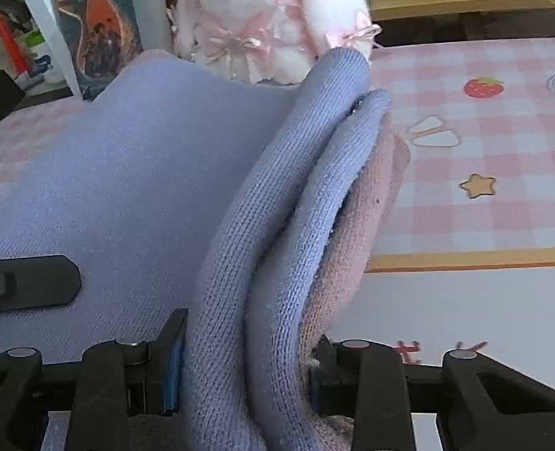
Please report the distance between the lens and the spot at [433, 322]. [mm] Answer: The camera is 250 millimetres from the spot at [433, 322].
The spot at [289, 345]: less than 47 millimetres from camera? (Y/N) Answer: N.
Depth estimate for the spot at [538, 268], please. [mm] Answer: 253 millimetres or so.
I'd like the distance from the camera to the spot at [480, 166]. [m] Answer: Its depth is about 0.329 metres.
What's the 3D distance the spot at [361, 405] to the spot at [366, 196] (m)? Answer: Somewhere around 0.067 metres.
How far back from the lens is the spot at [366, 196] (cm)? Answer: It's roughly 13.0 centimetres from the lens.
